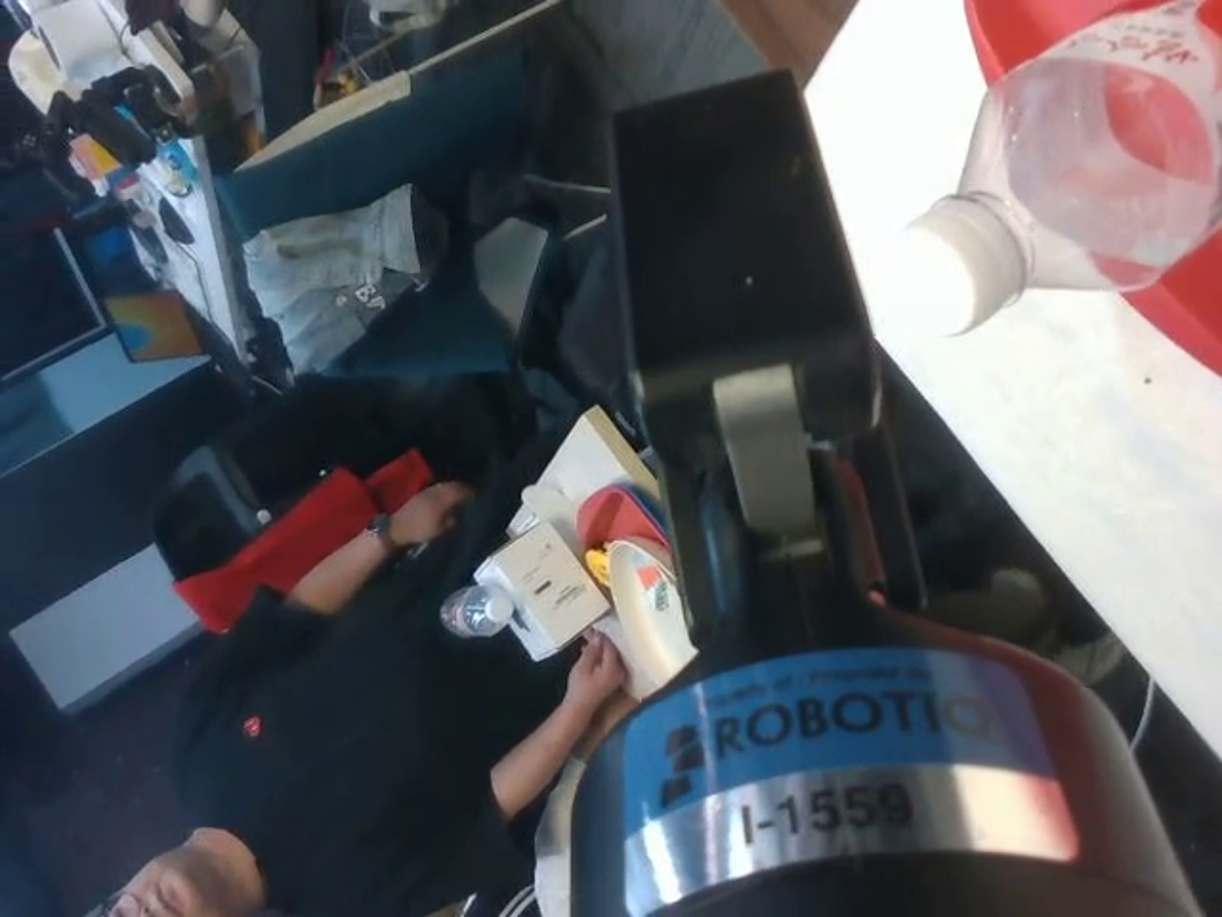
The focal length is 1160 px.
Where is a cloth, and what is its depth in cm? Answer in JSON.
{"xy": [329, 516], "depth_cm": 235.9}
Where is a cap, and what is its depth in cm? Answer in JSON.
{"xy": [957, 268], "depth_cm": 29.4}
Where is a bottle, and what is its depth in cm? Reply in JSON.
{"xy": [1089, 190], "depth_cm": 30.8}
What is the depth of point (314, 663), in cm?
179.8
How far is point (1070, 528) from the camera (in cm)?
67.8
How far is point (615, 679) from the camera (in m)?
1.743
